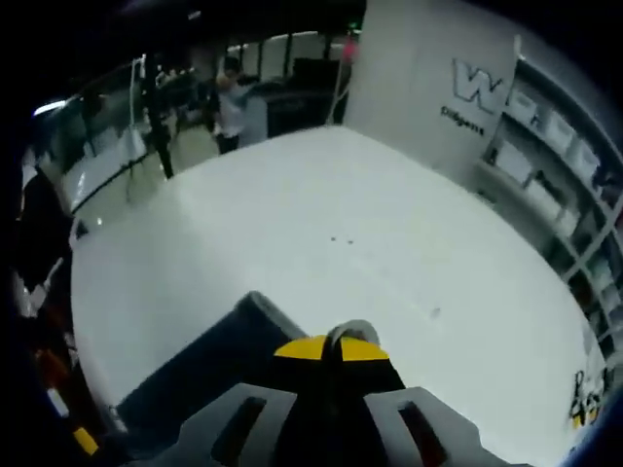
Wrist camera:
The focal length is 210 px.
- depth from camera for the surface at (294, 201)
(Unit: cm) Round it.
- I'd estimate 44 cm.
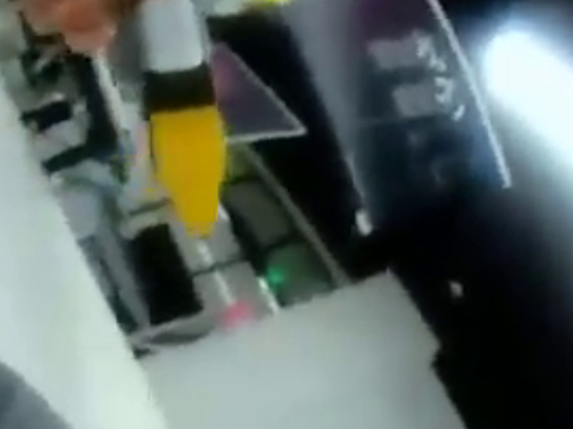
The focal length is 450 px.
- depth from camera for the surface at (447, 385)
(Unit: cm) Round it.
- I'd estimate 328 cm.
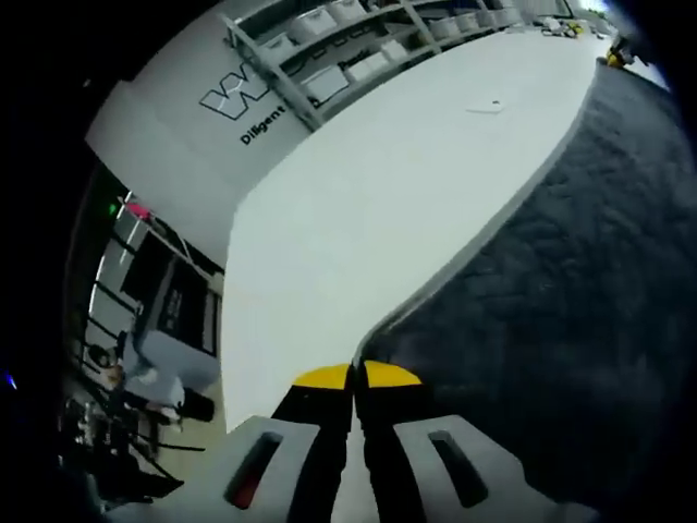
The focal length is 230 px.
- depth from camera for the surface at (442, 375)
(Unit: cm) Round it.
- I'd estimate 10 cm.
